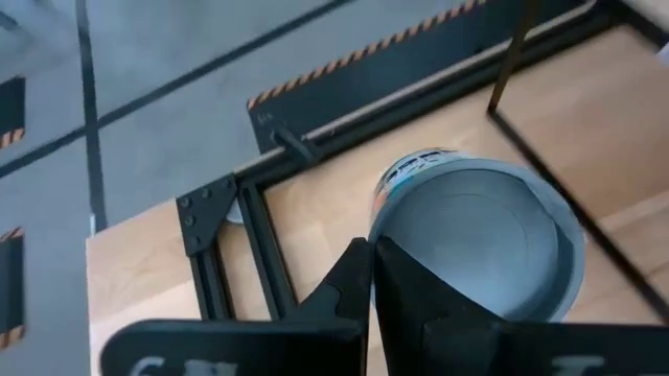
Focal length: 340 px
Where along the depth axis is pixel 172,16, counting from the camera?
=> 6.1 ft
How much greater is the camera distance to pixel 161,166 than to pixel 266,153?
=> 3.7 ft
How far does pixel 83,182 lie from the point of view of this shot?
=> 5.0 ft
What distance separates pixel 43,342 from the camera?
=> 4.1 ft
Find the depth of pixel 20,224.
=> 4.9 ft
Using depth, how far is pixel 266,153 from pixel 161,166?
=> 4.4 ft
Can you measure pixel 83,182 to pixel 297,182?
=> 5.4 ft
